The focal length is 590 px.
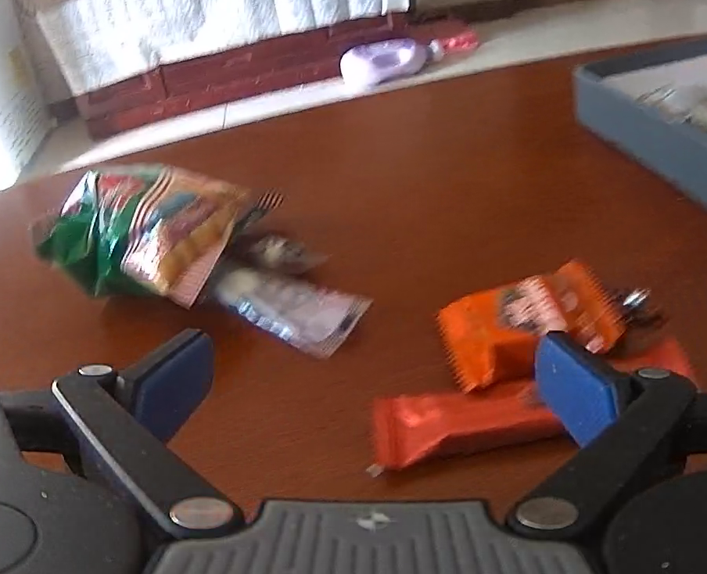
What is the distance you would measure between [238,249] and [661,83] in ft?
1.093

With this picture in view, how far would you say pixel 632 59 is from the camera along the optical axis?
1.248ft

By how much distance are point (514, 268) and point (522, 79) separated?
0.264 m

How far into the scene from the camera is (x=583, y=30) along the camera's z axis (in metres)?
1.918

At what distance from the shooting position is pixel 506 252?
29.8 cm

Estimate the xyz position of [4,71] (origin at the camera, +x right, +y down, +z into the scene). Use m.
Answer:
(-1.256, -0.714, 1.698)

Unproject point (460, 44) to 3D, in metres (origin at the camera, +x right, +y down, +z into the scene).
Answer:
(0.373, -0.842, 1.888)

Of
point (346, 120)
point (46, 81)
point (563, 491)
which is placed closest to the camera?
point (563, 491)

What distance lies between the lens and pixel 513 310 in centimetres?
23.2

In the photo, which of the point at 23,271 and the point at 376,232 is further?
the point at 23,271

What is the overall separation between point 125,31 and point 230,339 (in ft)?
5.799

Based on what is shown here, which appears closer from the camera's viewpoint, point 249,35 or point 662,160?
point 662,160

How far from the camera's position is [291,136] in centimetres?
46.1

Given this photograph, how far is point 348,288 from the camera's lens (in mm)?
298

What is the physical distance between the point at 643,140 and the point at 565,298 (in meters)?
0.157

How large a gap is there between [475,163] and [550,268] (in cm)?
11.9

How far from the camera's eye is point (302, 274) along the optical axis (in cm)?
31.4

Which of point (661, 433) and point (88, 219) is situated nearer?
point (661, 433)

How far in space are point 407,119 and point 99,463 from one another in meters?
0.413

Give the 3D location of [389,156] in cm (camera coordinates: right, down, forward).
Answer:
(2.6, -9.2, 40.4)

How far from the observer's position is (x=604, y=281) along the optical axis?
26.7 cm

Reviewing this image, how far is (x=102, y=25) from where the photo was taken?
5.391 ft

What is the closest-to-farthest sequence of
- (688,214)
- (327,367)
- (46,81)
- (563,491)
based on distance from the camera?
(563,491) → (327,367) → (688,214) → (46,81)
